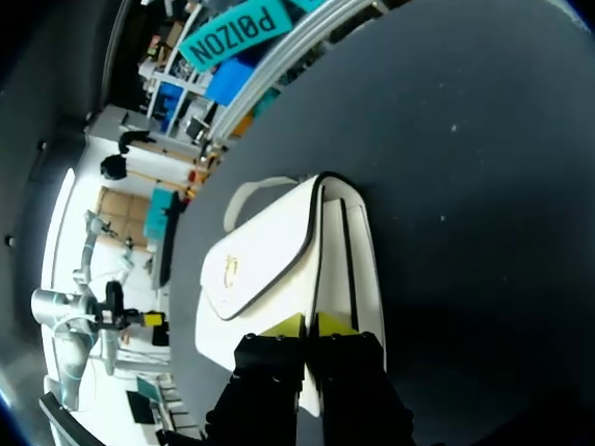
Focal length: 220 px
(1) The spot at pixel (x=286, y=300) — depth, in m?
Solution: 0.13 meters
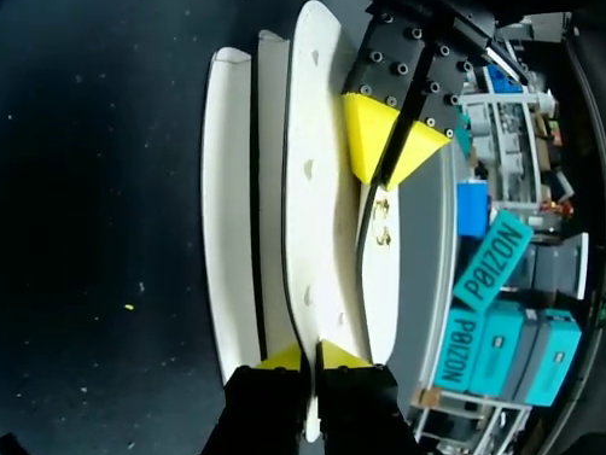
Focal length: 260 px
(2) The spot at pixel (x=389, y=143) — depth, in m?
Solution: 0.11 meters
